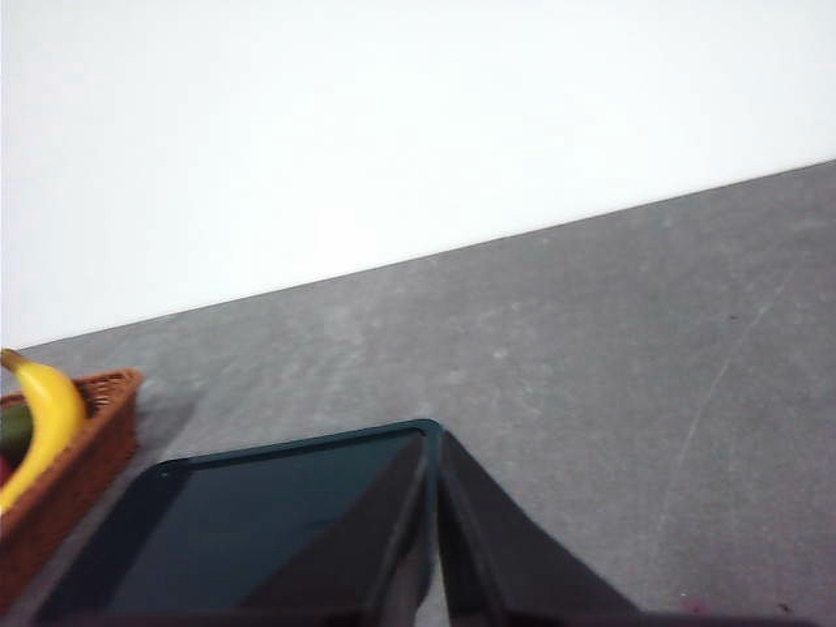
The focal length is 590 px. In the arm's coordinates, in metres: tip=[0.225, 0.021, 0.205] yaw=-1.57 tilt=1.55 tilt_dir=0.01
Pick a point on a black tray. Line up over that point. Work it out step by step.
Black tray: pixel (250, 524)
Where the gripper would land: below the picture
Offset right in the picture ≈ -0.187 m
Offset up in the picture ≈ 0.219 m
Picture right, in the arm's axes = (cos(yaw), sin(yaw)) = (cos(-1.57), sin(-1.57)) = (0.001, -1.000)
Picture up, in the arm's axes = (-sin(yaw), cos(yaw)) = (1.000, 0.001)
Move = offset right × picture right + offset up × picture up = -0.187 × (0.001, -1.000) + 0.219 × (1.000, 0.001) = (0.219, 0.187) m
New position = tip + move = (0.225, 0.021) + (0.219, 0.187) = (0.444, 0.208) m
Length of the move = √(0.219² + 0.187²) = 0.288 m
Lined up before moving (within 0.02 m)? 0.288 ≥ 0.02, so no
